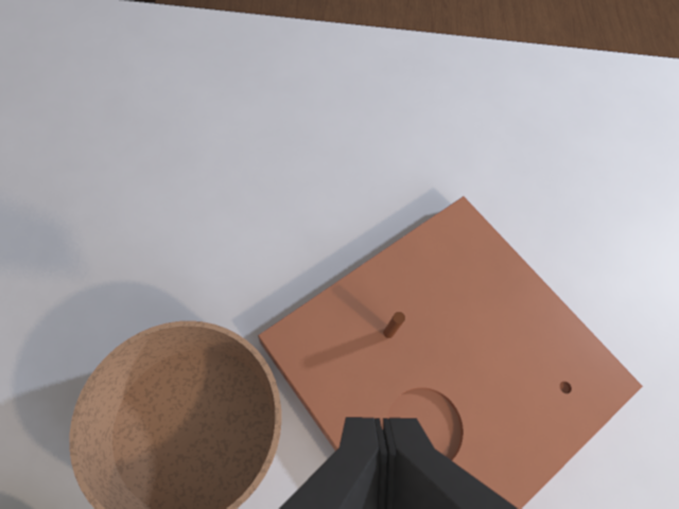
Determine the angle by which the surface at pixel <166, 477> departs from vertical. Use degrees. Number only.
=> 90
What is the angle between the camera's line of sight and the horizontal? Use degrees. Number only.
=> 65
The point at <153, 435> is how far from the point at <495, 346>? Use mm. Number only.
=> 201
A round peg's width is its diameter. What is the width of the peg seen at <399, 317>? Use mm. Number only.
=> 7
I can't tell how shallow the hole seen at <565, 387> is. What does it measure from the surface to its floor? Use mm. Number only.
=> 4
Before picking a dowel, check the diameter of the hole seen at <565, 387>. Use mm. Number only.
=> 7
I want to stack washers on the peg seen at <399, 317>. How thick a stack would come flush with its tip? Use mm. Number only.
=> 31
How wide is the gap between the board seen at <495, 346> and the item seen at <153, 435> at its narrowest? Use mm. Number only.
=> 8
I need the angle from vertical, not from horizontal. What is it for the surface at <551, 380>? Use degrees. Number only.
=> 90
